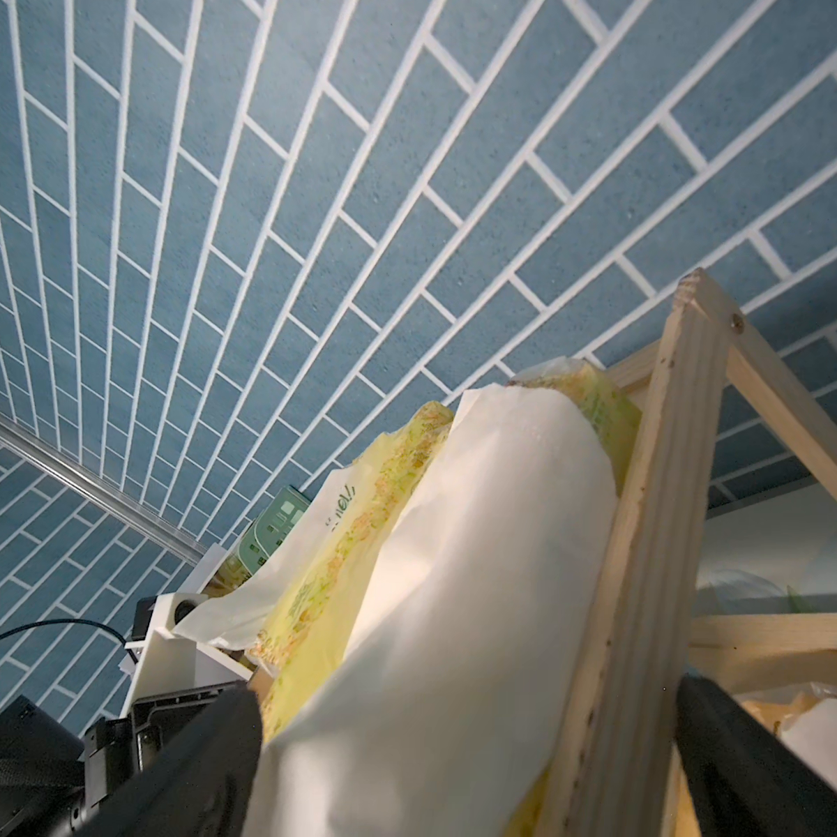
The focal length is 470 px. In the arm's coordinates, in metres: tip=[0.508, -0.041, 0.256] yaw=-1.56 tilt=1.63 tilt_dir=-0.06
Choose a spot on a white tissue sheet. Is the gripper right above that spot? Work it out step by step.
White tissue sheet: at (466, 580)
Going straight down, the gripper lands at: (457, 702)
Error right in the image ≈ 0.014 m
Error up in the image ≈ 0.013 m
Image right, in the arm's axes = (cos(yaw), sin(yaw)) = (cos(-1.56), sin(-1.56)) = (0.011, -1.000)
Image up, in the arm's axes = (-sin(yaw), cos(yaw)) = (1.000, 0.011)
Move = error right · image right + error up · image up = 0.014 · (0.011, -1.000) + 0.013 · (1.000, 0.011) = (0.013, -0.014) m
Goal = tip + move = (0.508, -0.041) + (0.013, -0.014) = (0.521, -0.055) m
Distance to move = √(0.013² + (-0.014)²) = 0.019 m
Lined up (within 0.02 m)? 0.019 < 0.02, so yes
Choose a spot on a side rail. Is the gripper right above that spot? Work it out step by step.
Side rail: at (639, 580)
Going straight down, the gripper lands at: (457, 702)
Error right in the image ≈ 0.039 m
Error up in the image ≈ 0.015 m
Image right, in the arm's axes = (cos(yaw), sin(yaw)) = (cos(-1.56), sin(-1.56)) = (0.011, -1.000)
Image up, in the arm's axes = (-sin(yaw), cos(yaw)) = (1.000, 0.011)
Move = error right · image right + error up · image up = 0.039 · (0.011, -1.000) + 0.015 · (1.000, 0.011) = (0.015, -0.039) m
Goal = tip + move = (0.508, -0.041) + (0.015, -0.039) = (0.523, -0.080) m
Distance to move = √(0.015² + (-0.039)²) = 0.042 m
Lined up (within 0.02 m)? 0.042 ≥ 0.02, so no
